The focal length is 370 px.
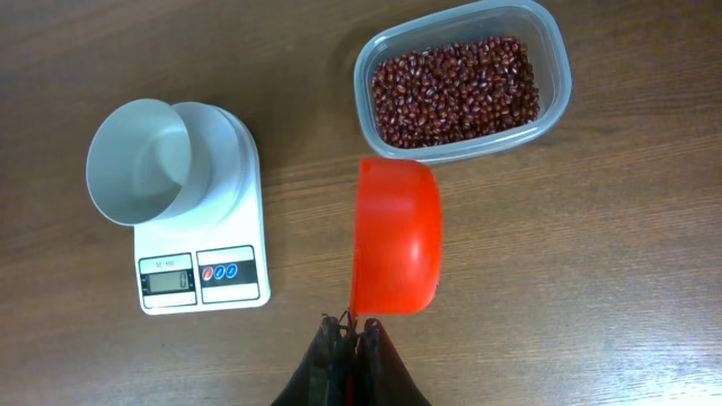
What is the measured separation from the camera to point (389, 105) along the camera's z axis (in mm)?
313

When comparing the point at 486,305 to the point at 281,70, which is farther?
the point at 281,70

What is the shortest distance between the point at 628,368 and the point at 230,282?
36.3cm

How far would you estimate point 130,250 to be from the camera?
43.0 centimetres

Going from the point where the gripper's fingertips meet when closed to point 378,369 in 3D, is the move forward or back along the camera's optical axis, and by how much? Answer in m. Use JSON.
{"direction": "back", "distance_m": 0.029}

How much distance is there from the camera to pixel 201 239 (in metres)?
0.381

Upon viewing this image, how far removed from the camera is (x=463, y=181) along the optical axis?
13.63 inches

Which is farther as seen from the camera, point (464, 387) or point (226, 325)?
point (226, 325)

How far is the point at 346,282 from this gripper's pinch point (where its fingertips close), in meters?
0.270

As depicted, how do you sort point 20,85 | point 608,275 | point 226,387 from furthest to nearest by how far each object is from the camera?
point 20,85, point 226,387, point 608,275

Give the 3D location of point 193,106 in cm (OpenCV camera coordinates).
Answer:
(-17.3, -10.1, 38.4)

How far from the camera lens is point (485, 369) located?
1.050 ft

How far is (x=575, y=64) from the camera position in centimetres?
33.5

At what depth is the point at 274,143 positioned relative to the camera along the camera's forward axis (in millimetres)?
402

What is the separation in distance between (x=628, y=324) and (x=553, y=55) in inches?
8.87

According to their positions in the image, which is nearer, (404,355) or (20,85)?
(404,355)

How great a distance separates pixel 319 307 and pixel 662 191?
32.1 cm

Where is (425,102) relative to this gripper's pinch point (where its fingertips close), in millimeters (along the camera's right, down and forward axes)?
(58, -120, 215)

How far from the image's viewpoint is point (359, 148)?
1.234 feet

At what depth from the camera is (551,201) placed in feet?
1.066

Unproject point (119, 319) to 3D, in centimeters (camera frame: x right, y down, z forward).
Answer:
(-27.7, 13.6, 42.1)

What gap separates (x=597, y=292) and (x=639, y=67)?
203 millimetres

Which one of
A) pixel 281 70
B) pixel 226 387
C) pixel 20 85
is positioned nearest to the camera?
pixel 226 387

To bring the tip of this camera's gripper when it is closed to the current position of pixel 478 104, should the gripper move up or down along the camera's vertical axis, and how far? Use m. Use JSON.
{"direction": "up", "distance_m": 0.117}

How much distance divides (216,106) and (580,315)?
42.8 centimetres

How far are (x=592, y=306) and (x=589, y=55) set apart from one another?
224 millimetres

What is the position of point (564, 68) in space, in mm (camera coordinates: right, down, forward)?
(152, -98, 267)
